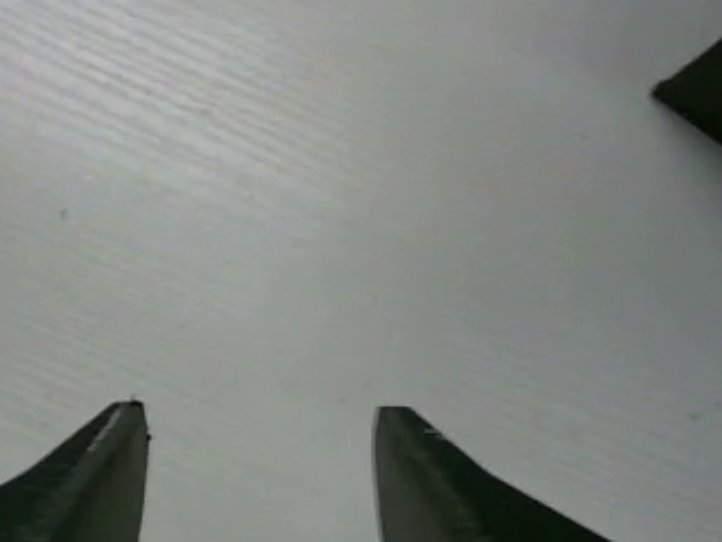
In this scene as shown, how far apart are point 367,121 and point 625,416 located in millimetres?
118

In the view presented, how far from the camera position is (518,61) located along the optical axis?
0.915 ft

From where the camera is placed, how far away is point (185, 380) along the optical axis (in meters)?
0.26

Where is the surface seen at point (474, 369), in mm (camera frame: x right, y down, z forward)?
(33, 30, 268)

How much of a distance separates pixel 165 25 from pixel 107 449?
189 mm

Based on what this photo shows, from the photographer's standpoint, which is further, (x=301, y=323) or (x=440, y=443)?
(x=301, y=323)

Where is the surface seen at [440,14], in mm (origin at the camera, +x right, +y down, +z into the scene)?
(24, -79, 279)

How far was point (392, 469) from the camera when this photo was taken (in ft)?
0.43

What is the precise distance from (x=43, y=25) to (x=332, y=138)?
0.322ft

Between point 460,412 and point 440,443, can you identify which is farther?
point 460,412

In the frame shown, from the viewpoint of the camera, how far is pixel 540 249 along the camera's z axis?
273 millimetres

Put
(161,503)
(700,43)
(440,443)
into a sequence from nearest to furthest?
(440,443)
(161,503)
(700,43)

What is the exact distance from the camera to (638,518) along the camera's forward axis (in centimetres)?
26.7

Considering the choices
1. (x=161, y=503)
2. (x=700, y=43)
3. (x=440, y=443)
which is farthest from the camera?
(x=700, y=43)

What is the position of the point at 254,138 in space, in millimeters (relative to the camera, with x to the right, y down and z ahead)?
(-33, -41, 270)

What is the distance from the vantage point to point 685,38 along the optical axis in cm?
28.3

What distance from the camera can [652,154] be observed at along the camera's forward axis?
0.914ft

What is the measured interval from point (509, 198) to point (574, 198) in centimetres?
1.9

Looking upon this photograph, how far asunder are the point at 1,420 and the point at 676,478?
0.668ft

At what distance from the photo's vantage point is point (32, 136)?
0.27 meters

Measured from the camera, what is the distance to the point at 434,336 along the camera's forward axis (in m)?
0.27

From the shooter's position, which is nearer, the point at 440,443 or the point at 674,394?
the point at 440,443

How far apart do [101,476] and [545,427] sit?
0.18 m
